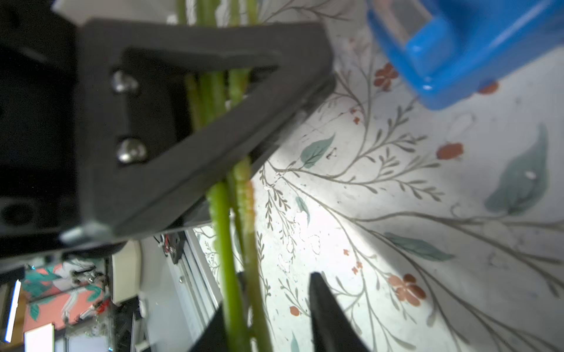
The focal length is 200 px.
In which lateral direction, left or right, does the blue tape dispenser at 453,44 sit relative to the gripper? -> right
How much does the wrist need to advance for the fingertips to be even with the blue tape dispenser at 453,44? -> 0.5cm
